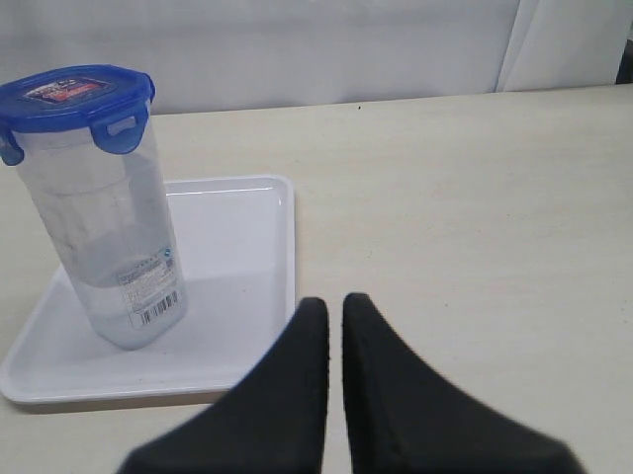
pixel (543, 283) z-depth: 39.6 cm.
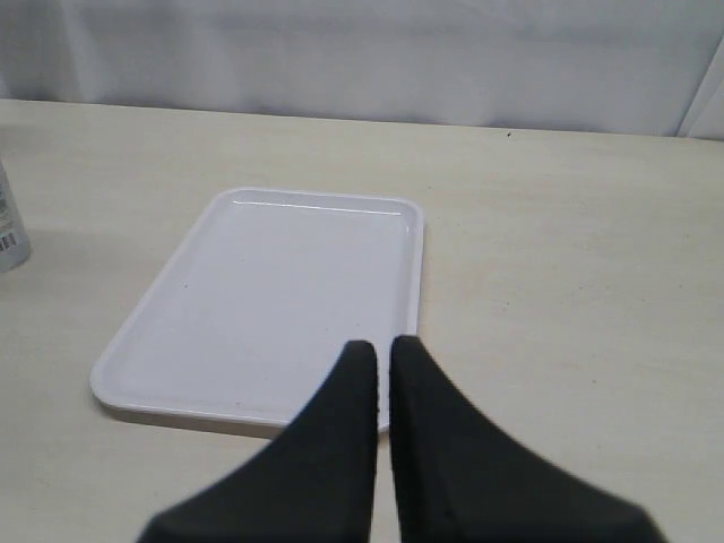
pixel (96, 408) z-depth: 33.9 cm.
